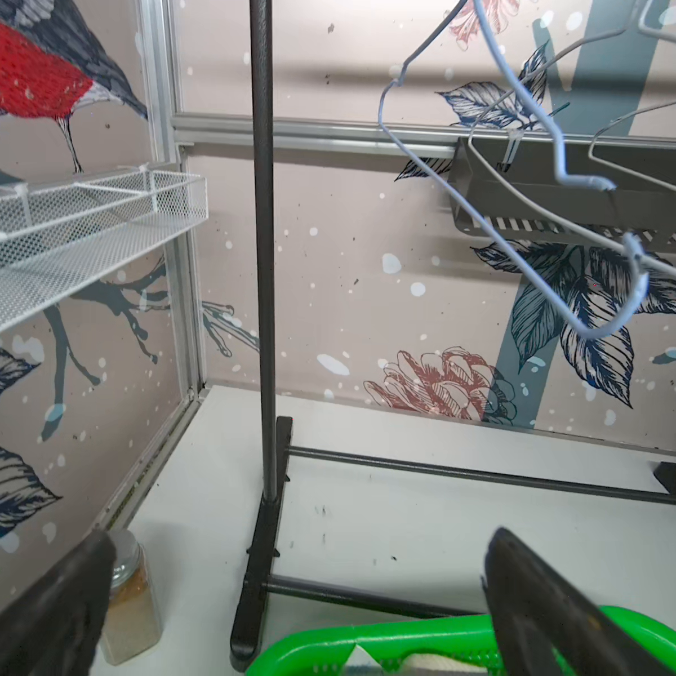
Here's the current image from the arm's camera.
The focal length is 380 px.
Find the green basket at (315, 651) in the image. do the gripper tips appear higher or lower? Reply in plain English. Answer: In the image, the gripper tips appear higher than the green basket at (315, 651).
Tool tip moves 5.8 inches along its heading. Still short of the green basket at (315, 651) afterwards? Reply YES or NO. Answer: NO
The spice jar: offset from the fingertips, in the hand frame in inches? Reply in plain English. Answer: The fingertips will meet the spice jar after a gripper-frame move of 5.8 inches left, 11.2 inches down and 5.0 inches forward.
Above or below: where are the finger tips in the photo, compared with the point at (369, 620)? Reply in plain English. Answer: The finger tips appear above the point at (369, 620) in the photo.
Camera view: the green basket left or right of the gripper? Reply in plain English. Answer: Compared with the jaws, the green basket is off to the right.
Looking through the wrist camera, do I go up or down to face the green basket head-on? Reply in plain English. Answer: As shown by the wrist cam, the gripper reaches the green basket in aim by moving down.
